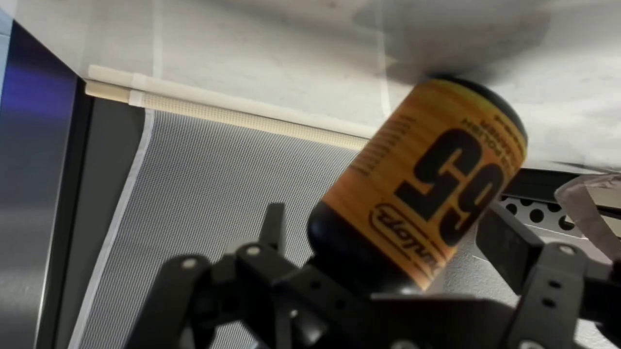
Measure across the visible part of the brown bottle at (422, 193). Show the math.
Actual size ≈ 4.4 cm
Edge pixels: (364, 147), (467, 229)
Size in the image = √((467 − 364)² + (229 − 147)²) = 132 px
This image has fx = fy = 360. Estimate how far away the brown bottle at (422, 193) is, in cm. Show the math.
Depth = focal length × actual size ÷ size in the image = 360 × 4.4 ÷ 132 = 12.0 cm
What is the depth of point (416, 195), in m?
0.112
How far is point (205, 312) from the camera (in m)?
0.108
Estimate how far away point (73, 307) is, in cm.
41.0
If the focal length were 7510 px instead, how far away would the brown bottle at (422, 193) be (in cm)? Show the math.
Depth = focal length × actual size ÷ size in the image = 7510 × 4.4 ÷ 132 = 250.3 cm
